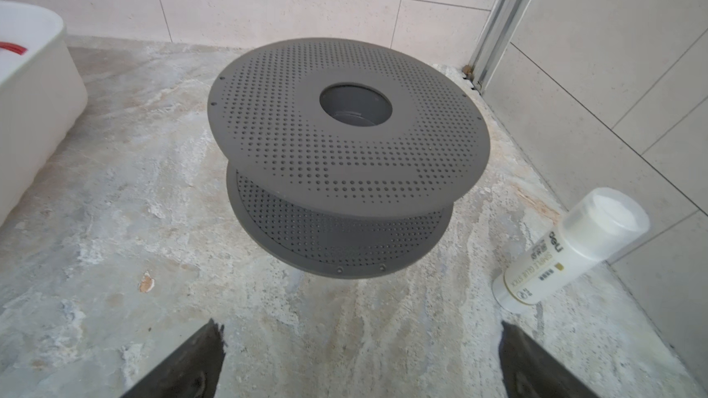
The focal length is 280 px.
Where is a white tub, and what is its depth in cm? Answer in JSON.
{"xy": [32, 95], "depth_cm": 17.9}
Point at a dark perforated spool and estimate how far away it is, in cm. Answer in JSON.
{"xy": [356, 140], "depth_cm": 17.9}
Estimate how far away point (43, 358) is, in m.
0.137
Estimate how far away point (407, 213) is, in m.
0.146
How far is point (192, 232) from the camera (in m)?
0.193
